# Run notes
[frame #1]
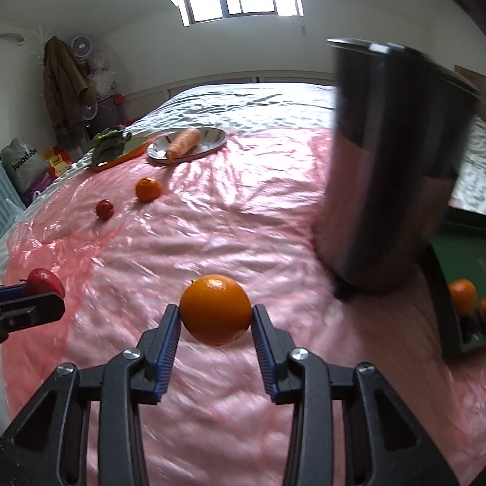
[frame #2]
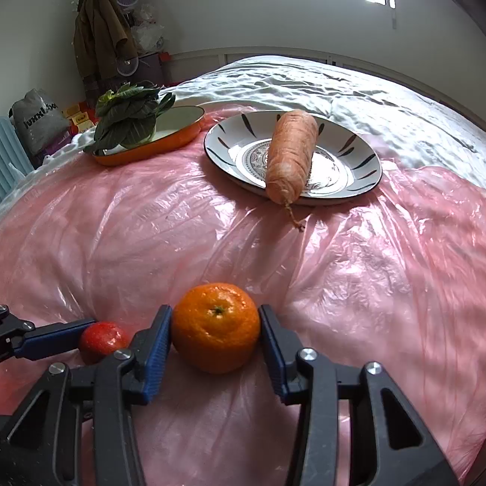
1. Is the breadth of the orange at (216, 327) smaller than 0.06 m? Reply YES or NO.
YES
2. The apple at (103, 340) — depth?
around 0.101 m
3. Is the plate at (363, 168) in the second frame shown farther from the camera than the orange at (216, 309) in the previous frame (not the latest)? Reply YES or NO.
YES
